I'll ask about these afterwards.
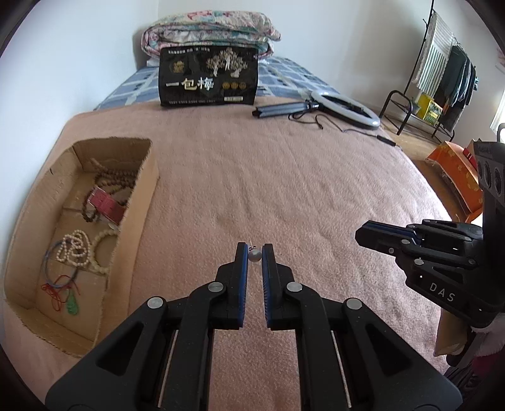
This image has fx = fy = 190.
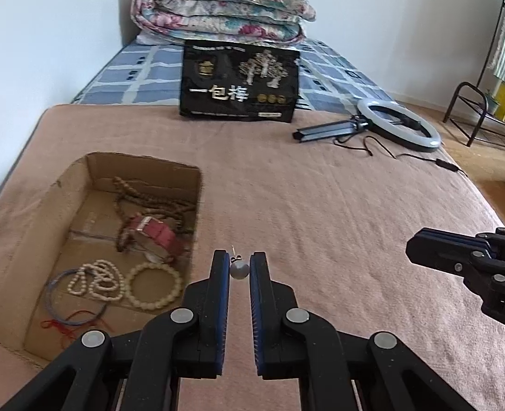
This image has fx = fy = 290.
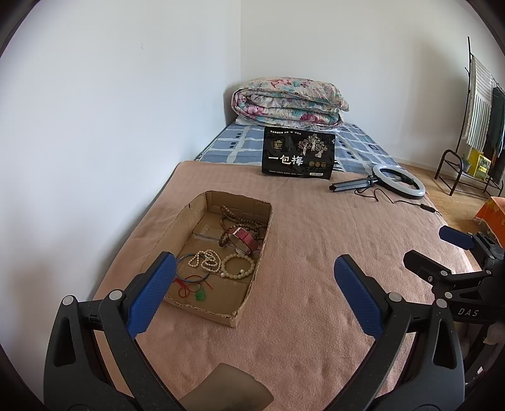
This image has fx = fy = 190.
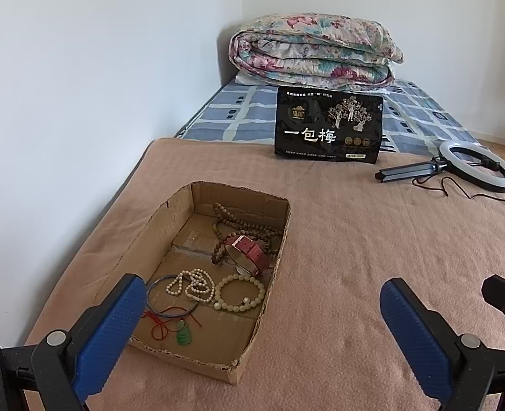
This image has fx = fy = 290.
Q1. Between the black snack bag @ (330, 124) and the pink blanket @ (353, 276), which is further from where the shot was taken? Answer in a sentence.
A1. The black snack bag is the farther one.

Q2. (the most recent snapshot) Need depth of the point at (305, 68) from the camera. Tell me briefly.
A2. Roughly 108.9 centimeters.

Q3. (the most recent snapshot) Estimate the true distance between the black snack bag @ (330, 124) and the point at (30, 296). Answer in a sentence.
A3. That's roughly 63.4 centimeters.

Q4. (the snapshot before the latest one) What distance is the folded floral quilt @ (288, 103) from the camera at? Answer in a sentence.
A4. It's roughly 108.8 centimeters from the lens.

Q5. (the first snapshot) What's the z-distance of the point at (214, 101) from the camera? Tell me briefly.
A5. About 41.3 centimeters.

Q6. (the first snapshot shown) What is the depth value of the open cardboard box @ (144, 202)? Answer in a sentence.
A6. I'd say 20.3 centimeters.

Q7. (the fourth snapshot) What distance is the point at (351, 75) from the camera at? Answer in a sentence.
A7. Its depth is about 108.6 centimeters.

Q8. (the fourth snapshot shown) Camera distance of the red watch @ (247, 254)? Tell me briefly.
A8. Approximately 33.4 centimeters.

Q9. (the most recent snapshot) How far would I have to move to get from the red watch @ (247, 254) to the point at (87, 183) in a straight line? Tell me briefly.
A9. About 31.8 centimeters.

